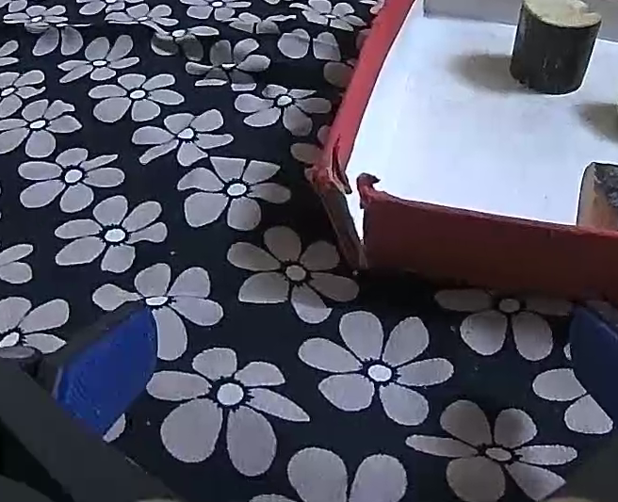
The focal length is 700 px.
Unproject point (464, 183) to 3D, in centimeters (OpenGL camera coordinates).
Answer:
(5.2, 2.2, -23.1)

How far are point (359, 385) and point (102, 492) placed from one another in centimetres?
10.9

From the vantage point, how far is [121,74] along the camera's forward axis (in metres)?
0.287

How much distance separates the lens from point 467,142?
249 mm

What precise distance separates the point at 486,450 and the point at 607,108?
177 mm

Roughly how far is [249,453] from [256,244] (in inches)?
2.99

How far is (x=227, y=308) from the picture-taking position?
18.8 centimetres

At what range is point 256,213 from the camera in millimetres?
218

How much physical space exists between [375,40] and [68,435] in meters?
0.198

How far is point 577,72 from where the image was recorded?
273 millimetres

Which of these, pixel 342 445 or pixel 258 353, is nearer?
pixel 342 445

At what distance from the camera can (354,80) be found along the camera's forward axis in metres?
0.219

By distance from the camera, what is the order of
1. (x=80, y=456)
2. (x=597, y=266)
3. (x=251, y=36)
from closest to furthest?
(x=80, y=456) < (x=597, y=266) < (x=251, y=36)

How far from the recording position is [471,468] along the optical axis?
14.9 centimetres

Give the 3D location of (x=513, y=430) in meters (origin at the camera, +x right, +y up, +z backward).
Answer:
(0.048, -0.044, -0.161)

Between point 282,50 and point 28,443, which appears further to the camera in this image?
point 282,50

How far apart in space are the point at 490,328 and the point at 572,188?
72 millimetres

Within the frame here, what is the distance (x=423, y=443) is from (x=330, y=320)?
46mm

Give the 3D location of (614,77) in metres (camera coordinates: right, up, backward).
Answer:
(0.138, 0.076, -0.290)

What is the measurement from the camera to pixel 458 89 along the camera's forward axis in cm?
27.7

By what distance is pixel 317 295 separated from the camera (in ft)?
0.642

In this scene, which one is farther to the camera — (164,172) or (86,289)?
(164,172)

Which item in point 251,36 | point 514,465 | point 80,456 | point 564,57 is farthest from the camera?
point 251,36
